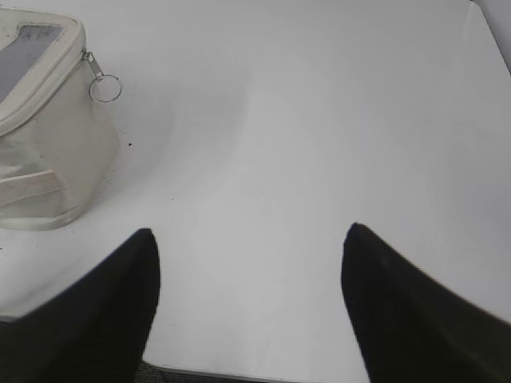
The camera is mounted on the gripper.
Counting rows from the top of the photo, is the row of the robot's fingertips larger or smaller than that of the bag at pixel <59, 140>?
larger

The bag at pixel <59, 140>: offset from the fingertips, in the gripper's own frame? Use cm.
left 15.4, down 3.2, forward 21.0

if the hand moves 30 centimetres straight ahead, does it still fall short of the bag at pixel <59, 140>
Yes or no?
no

